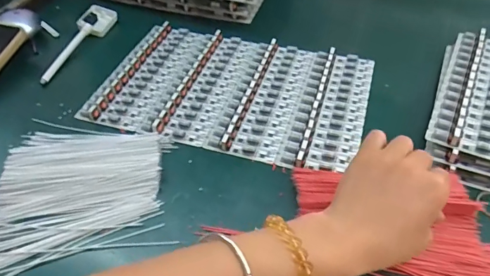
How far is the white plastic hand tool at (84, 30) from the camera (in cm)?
51.6
